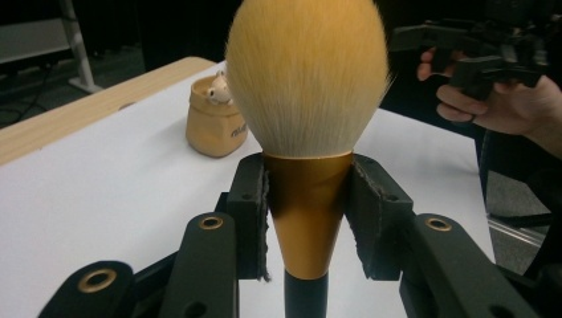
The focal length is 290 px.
**Question:** Estimate depth: the point at (x=115, y=72).
**Answer:** Relative to the camera, the point at (x=115, y=72) sits at a depth of 1918 mm.

**Question:** How far back from the point at (x=122, y=251) is the point at (x=506, y=172) along the optical axis?
**Answer:** How much farther the point at (x=506, y=172) is than the point at (x=122, y=251) from the camera: 1038 mm.

**Question:** which of the point at (x=9, y=93) and the point at (x=528, y=56) does the camera see from farther away
**Answer:** Between the point at (x=9, y=93) and the point at (x=528, y=56), the object deeper in the scene is the point at (x=9, y=93).

